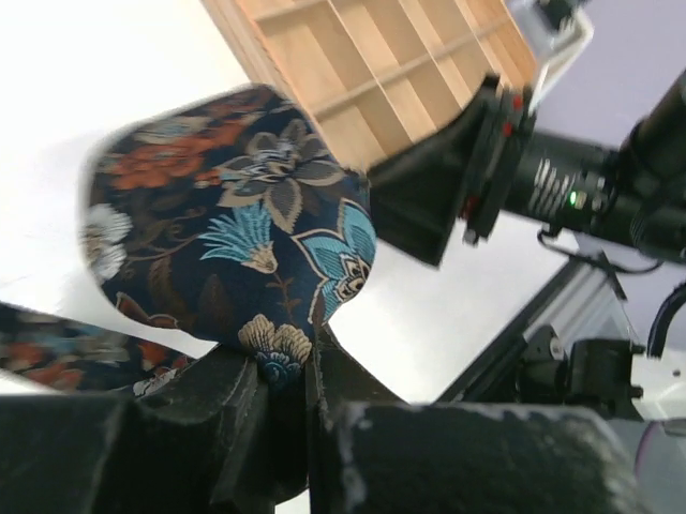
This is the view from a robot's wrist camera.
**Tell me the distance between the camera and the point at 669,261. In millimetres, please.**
280

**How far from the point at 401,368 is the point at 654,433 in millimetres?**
522

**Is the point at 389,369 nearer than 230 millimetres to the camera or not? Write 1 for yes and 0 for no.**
0

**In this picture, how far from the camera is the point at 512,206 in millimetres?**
297

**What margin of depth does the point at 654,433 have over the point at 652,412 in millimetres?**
293

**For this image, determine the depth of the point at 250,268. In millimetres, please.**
110

